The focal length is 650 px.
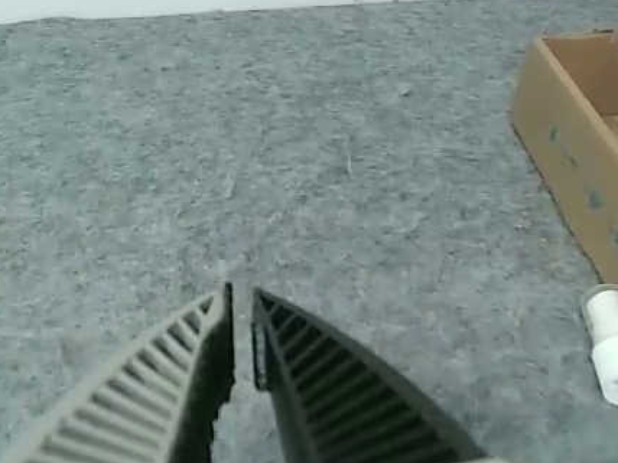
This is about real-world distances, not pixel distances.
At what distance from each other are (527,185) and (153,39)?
0.831ft

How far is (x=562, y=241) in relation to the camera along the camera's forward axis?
0.296 meters

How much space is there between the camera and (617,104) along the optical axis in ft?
1.165

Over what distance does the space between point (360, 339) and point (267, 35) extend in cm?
24.5

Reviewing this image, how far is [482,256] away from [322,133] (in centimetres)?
11.3

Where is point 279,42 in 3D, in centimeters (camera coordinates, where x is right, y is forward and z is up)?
(-1.9, 41.9, 12.4)

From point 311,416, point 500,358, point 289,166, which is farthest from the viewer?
point 289,166

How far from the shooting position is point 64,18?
1.434 ft

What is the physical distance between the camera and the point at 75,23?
0.431 metres

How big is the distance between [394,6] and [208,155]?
203 millimetres

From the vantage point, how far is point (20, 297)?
272 millimetres

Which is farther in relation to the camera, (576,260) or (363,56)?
(363,56)

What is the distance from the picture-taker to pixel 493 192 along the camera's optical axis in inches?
12.55

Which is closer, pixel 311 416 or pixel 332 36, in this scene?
pixel 311 416

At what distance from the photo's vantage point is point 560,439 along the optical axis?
0.761 ft

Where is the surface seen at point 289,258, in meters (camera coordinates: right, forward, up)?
(-0.009, 0.287, -0.012)

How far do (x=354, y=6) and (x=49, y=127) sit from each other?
0.744ft

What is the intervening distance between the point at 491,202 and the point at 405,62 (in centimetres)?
13.1

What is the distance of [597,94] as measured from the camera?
1.144 ft

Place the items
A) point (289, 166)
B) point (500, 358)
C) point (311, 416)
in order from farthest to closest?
point (289, 166) > point (500, 358) > point (311, 416)

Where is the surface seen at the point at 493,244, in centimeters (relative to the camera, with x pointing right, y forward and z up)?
(8.3, 29.4, -0.6)

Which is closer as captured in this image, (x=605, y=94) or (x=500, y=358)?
(x=500, y=358)

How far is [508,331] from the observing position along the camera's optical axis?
0.861ft
